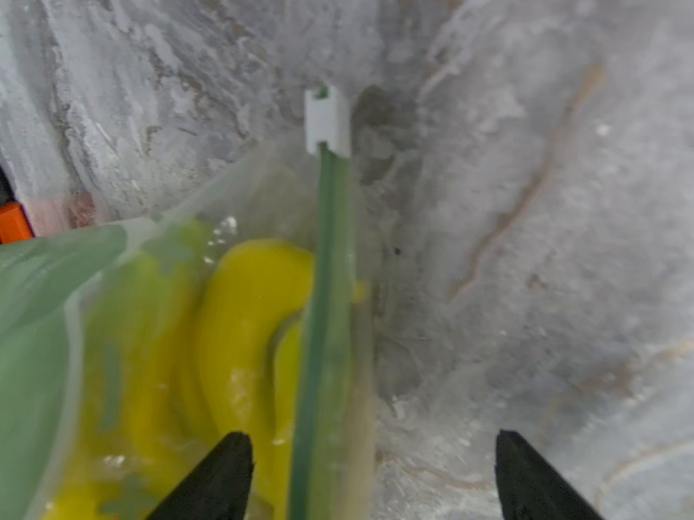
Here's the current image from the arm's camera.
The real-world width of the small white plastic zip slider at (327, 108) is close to 1.3 centimetres.
